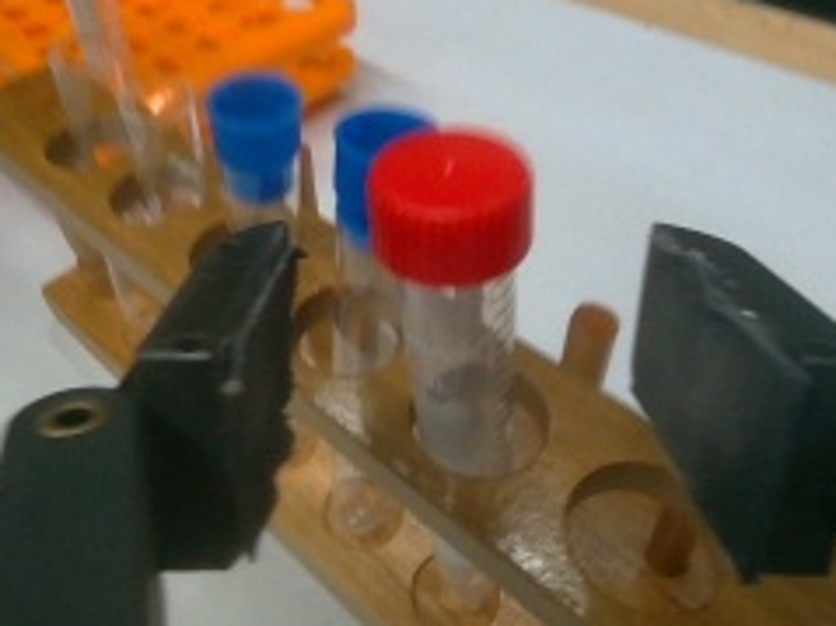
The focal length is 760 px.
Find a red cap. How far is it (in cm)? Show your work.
Location: (449, 176)
Endpoints: (372, 208), (529, 208)
Span in the image = 529 − 372 = 157 px
Real span ≈ 1.9 cm
Depth = focal length × real span ÷ span in the image = 760 × 1.9 ÷ 157 = 9.2 cm
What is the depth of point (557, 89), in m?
0.347
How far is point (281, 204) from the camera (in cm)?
13.9
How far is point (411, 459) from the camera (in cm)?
11.9
